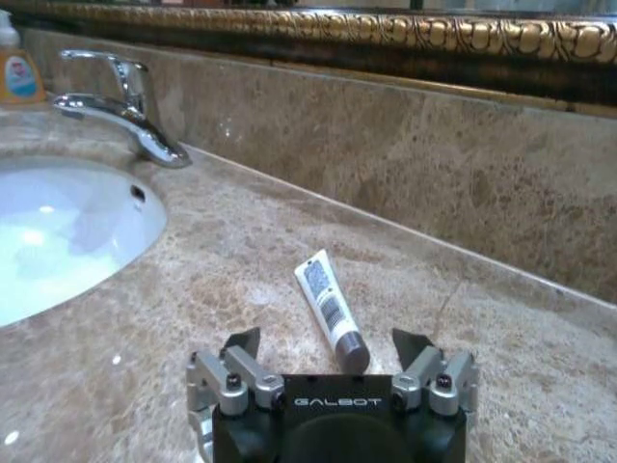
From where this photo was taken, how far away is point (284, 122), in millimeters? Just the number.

461

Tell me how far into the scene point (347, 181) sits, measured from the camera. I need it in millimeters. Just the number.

419

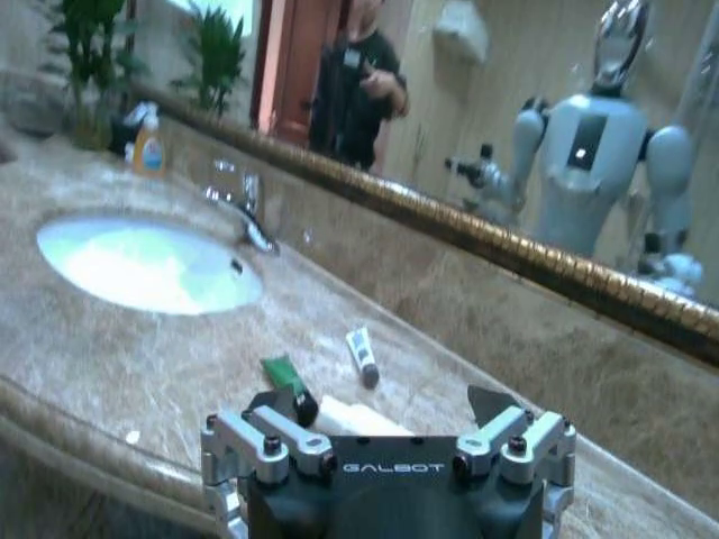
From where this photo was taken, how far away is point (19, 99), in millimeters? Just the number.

1113

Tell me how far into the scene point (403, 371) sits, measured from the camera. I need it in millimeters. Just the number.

534

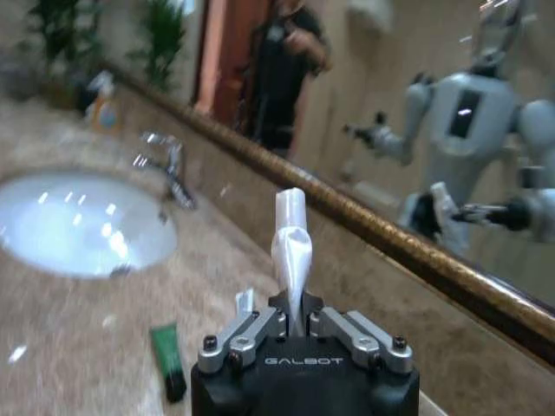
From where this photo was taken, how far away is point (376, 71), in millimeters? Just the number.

2589

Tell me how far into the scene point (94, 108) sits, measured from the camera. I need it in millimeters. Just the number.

1083

